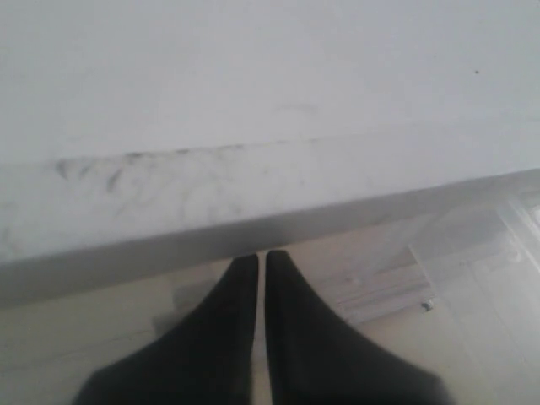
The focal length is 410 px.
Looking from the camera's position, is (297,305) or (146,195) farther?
(297,305)

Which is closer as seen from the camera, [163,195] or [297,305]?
[163,195]

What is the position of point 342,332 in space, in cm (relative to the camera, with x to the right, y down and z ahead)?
(1.3, 2.7, 7.5)

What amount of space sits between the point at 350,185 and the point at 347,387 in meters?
0.032

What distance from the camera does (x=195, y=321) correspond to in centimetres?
7.7

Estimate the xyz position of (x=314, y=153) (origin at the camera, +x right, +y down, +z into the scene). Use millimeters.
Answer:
(8, -5, 72)

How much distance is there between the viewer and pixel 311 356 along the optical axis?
65 mm

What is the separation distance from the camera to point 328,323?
0.078m

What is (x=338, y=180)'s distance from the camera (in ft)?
0.232

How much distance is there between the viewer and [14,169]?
0.053 m

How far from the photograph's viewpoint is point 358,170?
0.243ft

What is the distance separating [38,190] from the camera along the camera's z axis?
5.3cm

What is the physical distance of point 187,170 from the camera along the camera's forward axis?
6.1cm

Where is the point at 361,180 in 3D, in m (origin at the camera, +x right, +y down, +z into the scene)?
(0.016, -0.001, 0.073)

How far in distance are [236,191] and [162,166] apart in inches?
0.45

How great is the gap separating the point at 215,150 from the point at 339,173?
22mm

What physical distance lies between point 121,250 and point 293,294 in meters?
0.044

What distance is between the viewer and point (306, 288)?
0.308 feet

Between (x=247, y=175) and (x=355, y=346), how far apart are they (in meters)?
0.034
